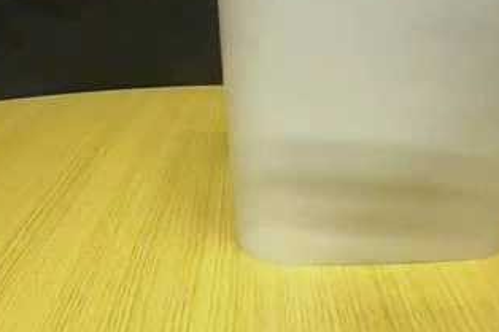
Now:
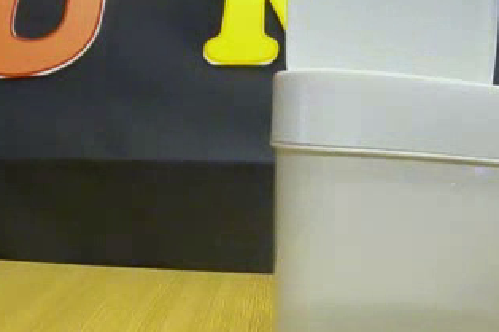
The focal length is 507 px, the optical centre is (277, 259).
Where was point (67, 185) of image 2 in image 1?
[23, 24]
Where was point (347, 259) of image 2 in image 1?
out of view
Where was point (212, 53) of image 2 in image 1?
out of view
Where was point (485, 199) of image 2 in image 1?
out of view
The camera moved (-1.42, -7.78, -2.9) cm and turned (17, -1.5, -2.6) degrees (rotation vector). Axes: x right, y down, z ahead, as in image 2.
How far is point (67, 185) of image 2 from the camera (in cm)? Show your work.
Match in image 1: (23, 24)
Lens distortion: too large to triangulate
Depth by eye ≈ 70.1 cm
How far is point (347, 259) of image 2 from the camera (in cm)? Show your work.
Match in image 1: out of view, so can't triangulate
Depth by eye ≈ 24.9 cm
